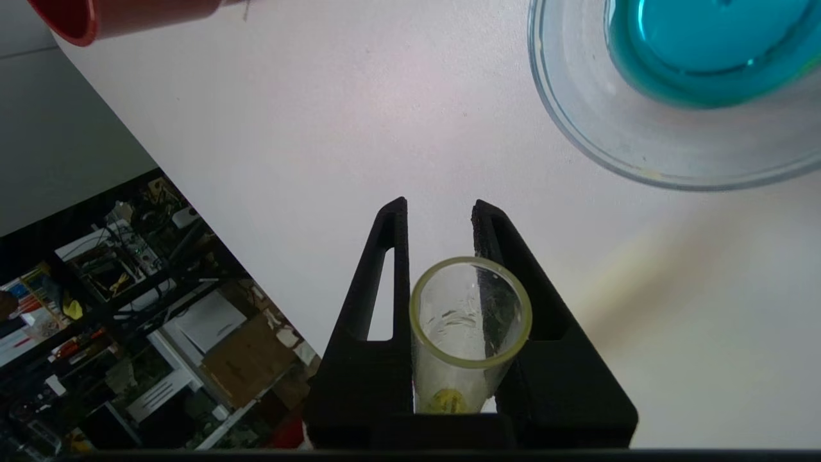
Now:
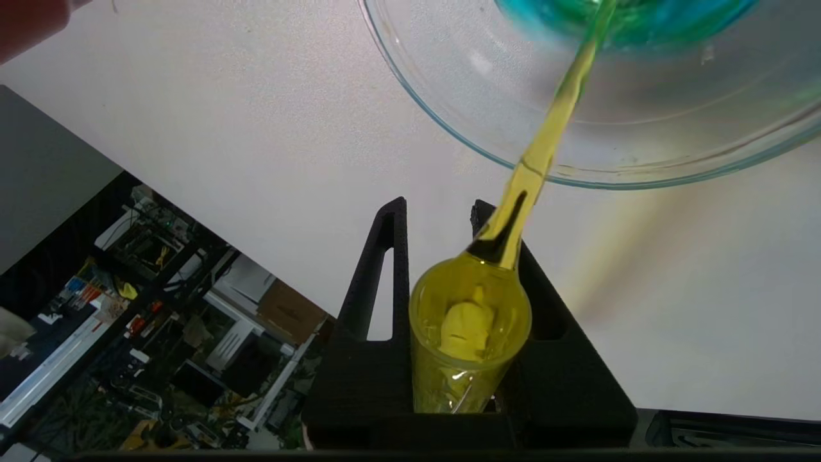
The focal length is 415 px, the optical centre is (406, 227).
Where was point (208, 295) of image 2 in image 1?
[153, 334]
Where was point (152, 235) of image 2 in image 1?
[115, 259]
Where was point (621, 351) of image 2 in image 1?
hidden
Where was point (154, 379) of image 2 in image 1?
[58, 420]
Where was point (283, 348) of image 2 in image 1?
[217, 409]
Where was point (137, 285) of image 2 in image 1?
[86, 305]
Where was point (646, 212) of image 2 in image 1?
[682, 252]
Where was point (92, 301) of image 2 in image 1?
[25, 315]
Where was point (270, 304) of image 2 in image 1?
[218, 358]
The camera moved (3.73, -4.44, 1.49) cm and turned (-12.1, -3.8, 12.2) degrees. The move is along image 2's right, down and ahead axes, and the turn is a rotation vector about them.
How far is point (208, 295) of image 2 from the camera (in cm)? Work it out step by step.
Same point in image 1: (153, 334)
Lens distortion: small
With the camera's turn undone = (153, 334) rotated by (12.1, 3.8, -12.2) degrees = (216, 287)
Parallax in x = 216 - 208 = 8 px, too small to triangulate
Depth by eye: about 255.6 cm
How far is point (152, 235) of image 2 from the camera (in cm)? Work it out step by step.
Same point in image 1: (115, 259)
Lens distortion: small
With the camera's turn undone = (115, 259) rotated by (12.1, 3.8, -12.2) degrees = (160, 227)
Parallax in x = 160 - 152 = 8 px, too small to triangulate
Depth by eye: about 253.3 cm
